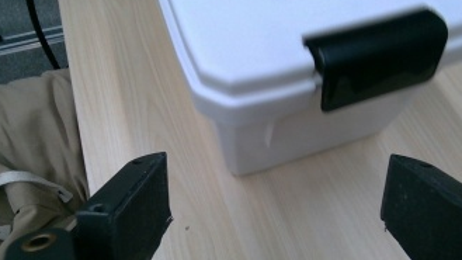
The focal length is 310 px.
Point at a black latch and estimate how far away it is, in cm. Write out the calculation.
Pixel: (378, 58)
Edges: (320, 74), (445, 41)
Size in pixels = √((445 − 320)² + (74 − 41)²) = 129 px
Real size ≈ 6.3 cm
Distance = focal length × real size / size in pixels = 310 × 6.3 / 129 = 15.1 cm
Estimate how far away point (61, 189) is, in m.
0.376
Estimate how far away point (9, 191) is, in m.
0.332
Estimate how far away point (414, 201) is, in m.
0.082
